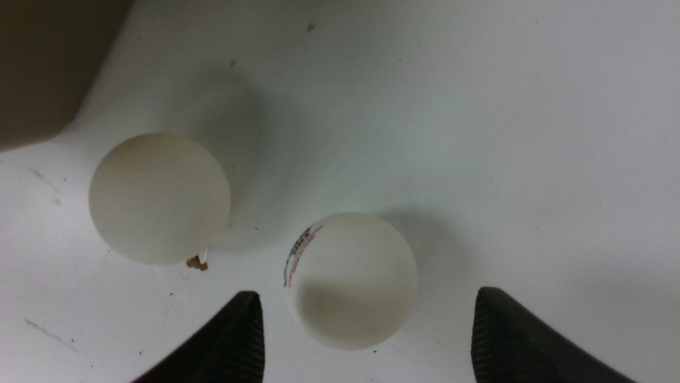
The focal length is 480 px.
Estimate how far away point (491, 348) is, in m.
0.101
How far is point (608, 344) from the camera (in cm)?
15.7
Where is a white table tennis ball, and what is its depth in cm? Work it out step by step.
Pixel: (350, 274)
Edges: (333, 215), (369, 347)
Span in pixels = sqrt((369 - 333)^2 + (347 - 215)^2) = 137 px
True span: about 3.8 cm
Distance = focal length * true span / span in pixels = 480 * 3.8 / 137 = 13.3 cm
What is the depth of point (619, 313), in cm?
15.6
